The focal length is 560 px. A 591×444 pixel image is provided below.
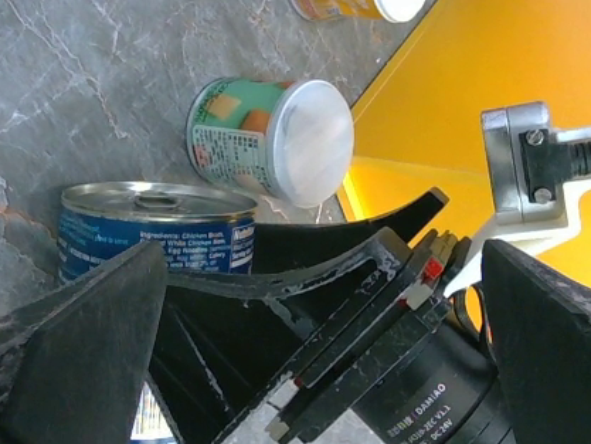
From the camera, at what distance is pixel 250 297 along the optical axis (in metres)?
0.177

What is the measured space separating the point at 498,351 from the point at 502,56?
0.347 m

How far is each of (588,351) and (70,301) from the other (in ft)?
0.298

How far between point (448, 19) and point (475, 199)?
0.209 metres

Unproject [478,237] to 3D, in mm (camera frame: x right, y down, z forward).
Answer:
(65, 5, 193)

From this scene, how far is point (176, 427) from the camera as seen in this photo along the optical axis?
189mm

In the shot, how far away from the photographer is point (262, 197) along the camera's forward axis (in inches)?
14.66

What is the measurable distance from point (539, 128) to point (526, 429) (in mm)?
100

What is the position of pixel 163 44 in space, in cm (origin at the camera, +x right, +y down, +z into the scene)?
(-6.8, -9.2, 28.6)

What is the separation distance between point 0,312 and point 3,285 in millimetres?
12

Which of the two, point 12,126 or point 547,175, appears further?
point 12,126

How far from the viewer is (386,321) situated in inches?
6.99

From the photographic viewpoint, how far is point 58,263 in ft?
0.813

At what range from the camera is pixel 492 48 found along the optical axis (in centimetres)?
42.9

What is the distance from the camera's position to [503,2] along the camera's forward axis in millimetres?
475

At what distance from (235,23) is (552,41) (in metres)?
0.252

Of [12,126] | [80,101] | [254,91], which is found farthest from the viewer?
[254,91]

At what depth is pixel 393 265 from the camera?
15.5 cm

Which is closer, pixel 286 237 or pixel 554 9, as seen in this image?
pixel 286 237

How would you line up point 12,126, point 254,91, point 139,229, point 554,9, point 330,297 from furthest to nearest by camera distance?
point 554,9 → point 254,91 → point 12,126 → point 139,229 → point 330,297

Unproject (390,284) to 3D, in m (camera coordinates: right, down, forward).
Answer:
(0.027, 0.017, 0.155)

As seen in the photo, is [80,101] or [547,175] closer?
[547,175]

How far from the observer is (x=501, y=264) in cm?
12.8
